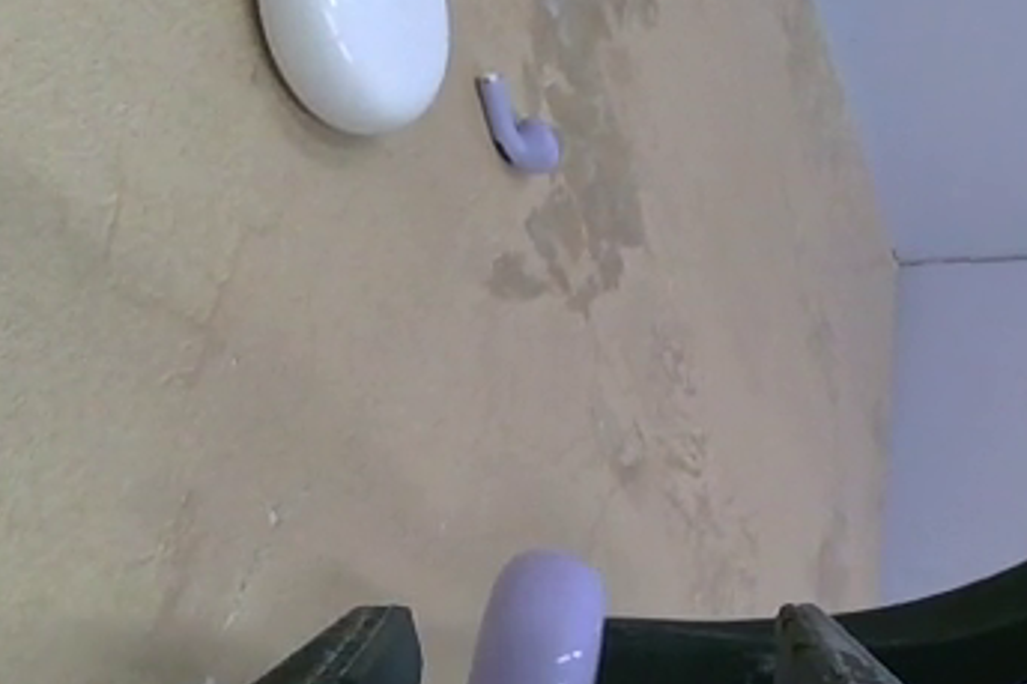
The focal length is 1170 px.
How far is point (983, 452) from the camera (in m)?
0.883
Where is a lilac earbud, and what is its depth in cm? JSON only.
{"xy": [526, 141], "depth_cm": 31.5}
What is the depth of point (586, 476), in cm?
36.9
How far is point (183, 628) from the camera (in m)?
0.207
